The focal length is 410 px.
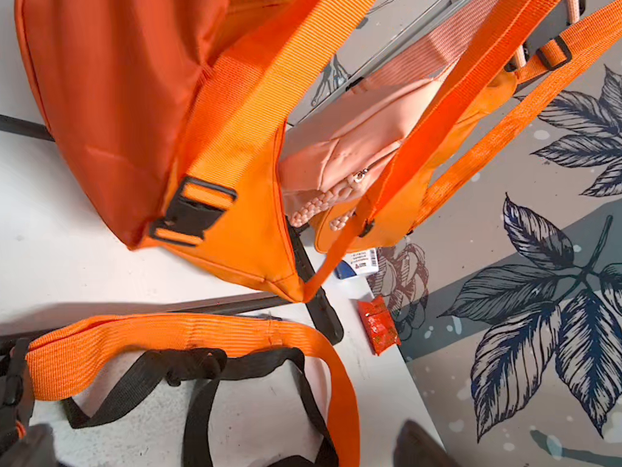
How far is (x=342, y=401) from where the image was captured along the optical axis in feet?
1.677

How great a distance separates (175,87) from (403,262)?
72.0 cm

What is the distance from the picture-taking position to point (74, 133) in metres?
0.207

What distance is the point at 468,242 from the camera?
2.598 ft

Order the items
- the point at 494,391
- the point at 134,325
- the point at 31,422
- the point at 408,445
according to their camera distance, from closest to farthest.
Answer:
the point at 408,445 < the point at 31,422 < the point at 134,325 < the point at 494,391

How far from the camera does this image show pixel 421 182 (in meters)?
0.553

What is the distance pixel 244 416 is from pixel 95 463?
0.161m

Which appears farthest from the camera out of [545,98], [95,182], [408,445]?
[545,98]

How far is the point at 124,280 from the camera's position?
356 mm

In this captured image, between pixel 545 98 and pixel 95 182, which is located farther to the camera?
pixel 545 98

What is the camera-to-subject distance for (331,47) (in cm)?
18.0

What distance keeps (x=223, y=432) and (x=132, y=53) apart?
0.318 meters

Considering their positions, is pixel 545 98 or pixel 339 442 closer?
pixel 339 442

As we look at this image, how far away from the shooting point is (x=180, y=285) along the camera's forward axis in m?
0.414

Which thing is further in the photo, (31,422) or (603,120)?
(603,120)

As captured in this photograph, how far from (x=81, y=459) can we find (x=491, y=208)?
0.706 m

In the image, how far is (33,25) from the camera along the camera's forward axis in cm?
18.5

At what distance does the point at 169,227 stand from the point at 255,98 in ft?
0.267

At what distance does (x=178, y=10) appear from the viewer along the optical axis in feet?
0.590

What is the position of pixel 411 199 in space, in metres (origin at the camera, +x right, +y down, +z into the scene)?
(0.122, -0.043, 0.570)

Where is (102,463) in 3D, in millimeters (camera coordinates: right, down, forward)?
(-148, 152, 273)

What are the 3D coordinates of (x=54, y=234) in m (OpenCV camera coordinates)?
(-0.220, 0.002, 0.316)

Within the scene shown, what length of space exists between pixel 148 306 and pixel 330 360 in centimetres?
25.7
